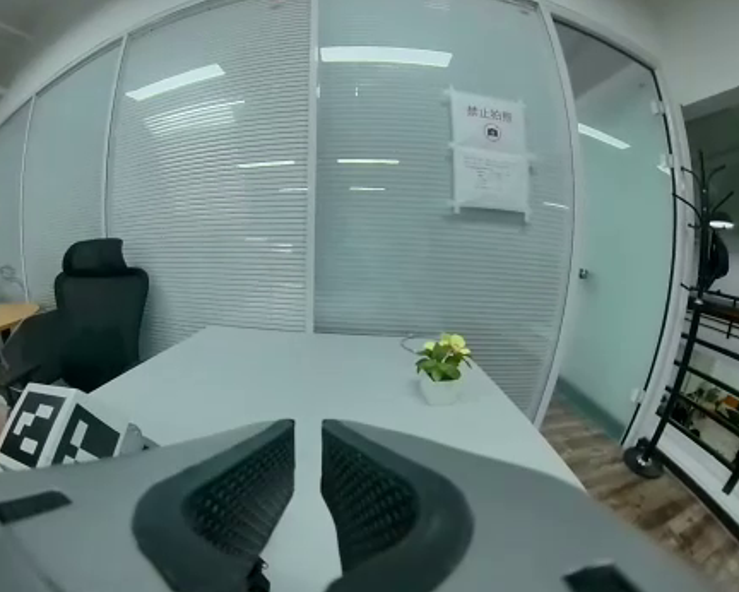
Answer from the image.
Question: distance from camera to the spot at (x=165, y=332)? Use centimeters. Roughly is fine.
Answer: The spot at (x=165, y=332) sits 95cm from the camera.

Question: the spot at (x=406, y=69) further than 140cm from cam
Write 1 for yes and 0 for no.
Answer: 0

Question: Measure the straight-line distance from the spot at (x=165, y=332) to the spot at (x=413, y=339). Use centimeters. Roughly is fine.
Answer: The estimated distance from the spot at (x=413, y=339) to the spot at (x=165, y=332) is 109cm.

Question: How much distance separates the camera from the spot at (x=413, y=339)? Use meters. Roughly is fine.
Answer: From where the picture was taken, the spot at (x=413, y=339) is about 0.96m away.

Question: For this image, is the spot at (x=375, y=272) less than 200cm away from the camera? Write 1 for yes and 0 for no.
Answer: 1

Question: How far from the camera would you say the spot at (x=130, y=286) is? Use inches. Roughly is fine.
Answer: From the lens, the spot at (x=130, y=286) is about 32in away.

